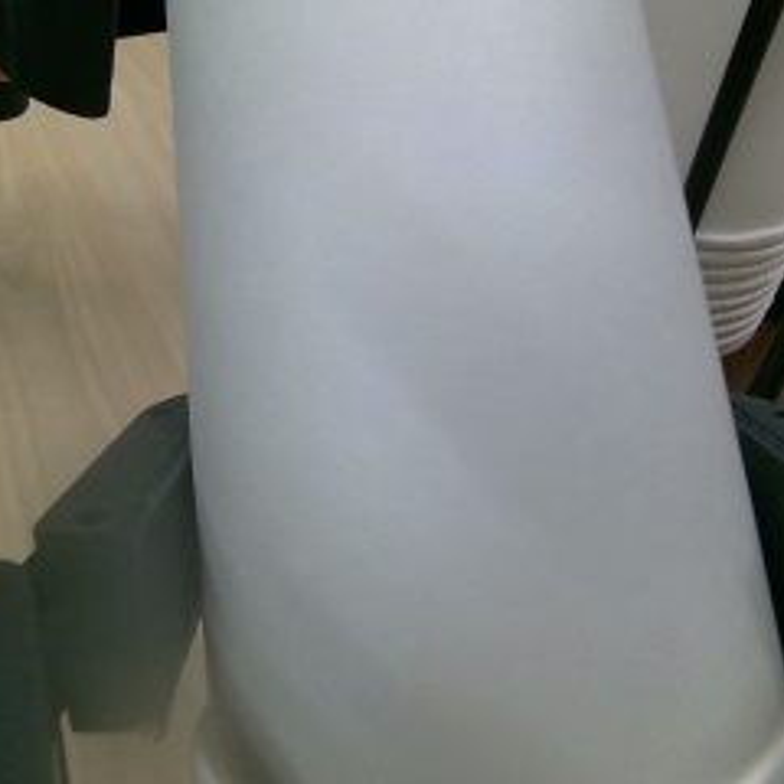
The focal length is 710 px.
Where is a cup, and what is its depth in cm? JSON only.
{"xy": [462, 406], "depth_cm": 6.2}
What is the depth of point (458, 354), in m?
0.062
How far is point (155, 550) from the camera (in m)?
0.068
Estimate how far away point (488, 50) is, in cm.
6.3
